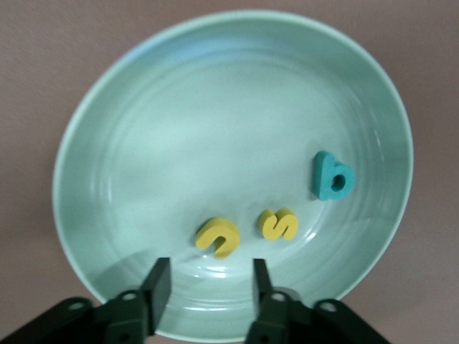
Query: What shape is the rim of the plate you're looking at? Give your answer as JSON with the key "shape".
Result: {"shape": "round"}
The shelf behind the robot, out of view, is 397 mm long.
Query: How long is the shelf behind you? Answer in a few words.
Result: 397 mm.
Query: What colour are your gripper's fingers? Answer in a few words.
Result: Black.
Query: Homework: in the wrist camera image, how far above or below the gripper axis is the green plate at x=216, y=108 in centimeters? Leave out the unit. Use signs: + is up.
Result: 9.6
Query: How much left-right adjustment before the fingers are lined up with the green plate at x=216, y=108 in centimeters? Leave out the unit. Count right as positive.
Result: 0.3
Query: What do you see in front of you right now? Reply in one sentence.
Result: I see a plate on a brownish surface holding a few small letter-like pieces, with the two dark jaws of my gripper at the bottom edge.
